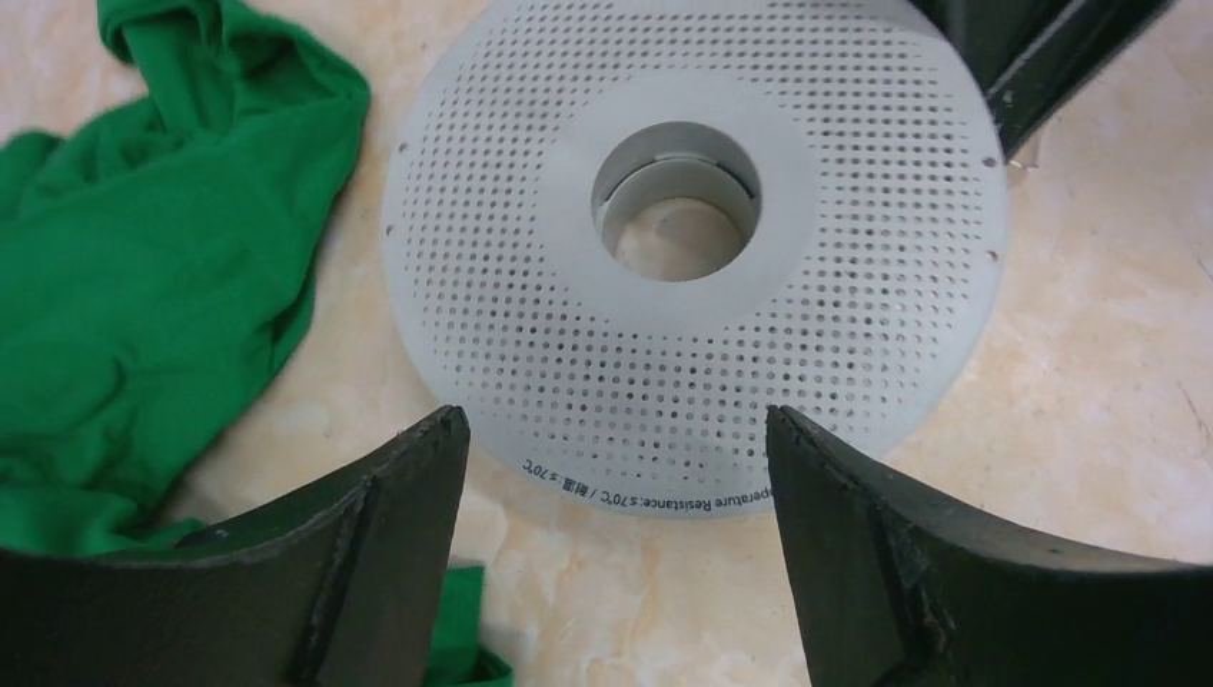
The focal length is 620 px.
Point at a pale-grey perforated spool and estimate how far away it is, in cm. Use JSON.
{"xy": [617, 372], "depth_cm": 18.9}
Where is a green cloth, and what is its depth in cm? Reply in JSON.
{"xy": [166, 208], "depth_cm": 24.6}
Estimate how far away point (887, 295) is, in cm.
18.2
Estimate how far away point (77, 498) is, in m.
0.22
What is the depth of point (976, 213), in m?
0.18
